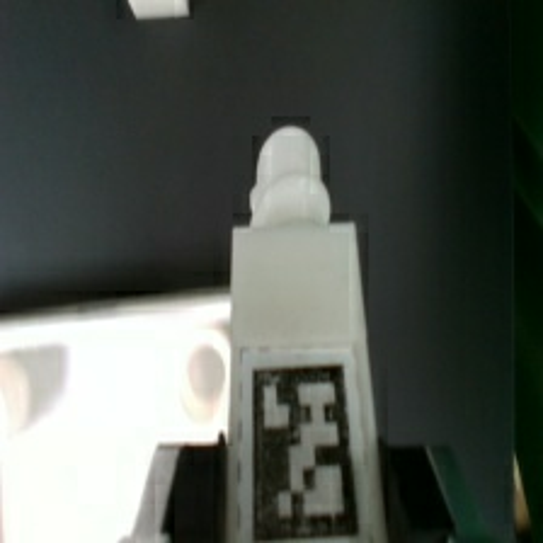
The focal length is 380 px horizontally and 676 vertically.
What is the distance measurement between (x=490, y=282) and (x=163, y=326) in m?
0.20

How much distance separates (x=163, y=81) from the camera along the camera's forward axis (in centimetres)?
22.0

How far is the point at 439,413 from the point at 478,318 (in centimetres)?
4.2

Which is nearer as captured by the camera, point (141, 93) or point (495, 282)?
point (141, 93)

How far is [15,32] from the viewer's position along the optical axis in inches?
8.28

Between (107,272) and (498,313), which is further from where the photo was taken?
(498,313)

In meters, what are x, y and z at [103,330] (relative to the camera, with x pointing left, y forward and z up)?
(0.097, 0.216, -0.020)

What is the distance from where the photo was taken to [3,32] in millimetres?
210

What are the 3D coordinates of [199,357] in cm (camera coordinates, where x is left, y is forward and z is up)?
(4.4, 22.3, -3.0)

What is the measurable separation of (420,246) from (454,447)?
7.7 cm

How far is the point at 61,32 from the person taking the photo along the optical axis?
0.21m

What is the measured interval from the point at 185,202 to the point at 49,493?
12.0 cm

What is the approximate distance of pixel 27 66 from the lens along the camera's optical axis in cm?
21.2

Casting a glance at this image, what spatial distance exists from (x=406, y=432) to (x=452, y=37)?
5.58 inches

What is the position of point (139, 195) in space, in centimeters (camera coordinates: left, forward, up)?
(7.8, 21.9, 2.3)

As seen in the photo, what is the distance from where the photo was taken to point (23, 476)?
21.5cm

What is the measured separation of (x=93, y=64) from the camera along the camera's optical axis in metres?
0.21

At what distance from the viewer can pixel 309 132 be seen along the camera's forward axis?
9.07 inches

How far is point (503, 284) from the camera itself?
0.25m

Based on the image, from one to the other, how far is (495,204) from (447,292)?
0.145ft
